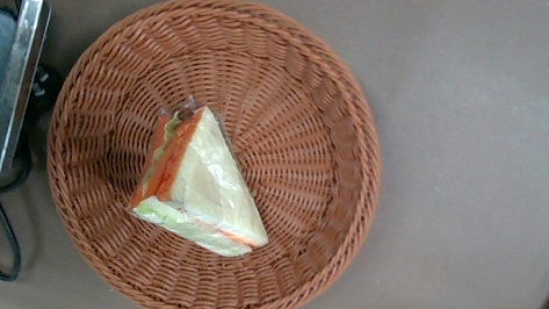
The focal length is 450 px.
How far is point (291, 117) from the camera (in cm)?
41.9
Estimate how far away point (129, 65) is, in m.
0.396
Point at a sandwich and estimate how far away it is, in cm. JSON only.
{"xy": [200, 188], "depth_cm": 34.8}
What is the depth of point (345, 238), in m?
0.405
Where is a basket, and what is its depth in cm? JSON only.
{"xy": [310, 71], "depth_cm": 38.7}
